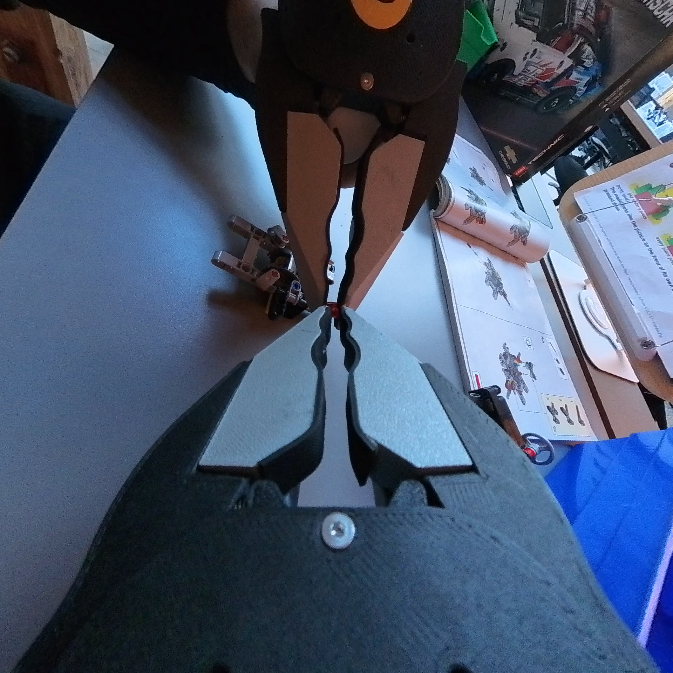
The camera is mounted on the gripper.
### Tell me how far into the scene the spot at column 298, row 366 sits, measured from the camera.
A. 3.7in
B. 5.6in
A.

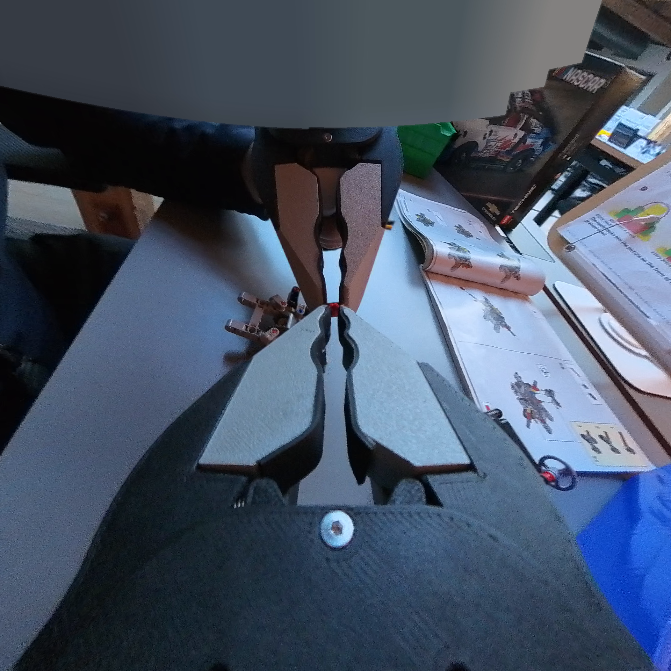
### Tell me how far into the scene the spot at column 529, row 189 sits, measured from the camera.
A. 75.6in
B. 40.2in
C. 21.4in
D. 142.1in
C.

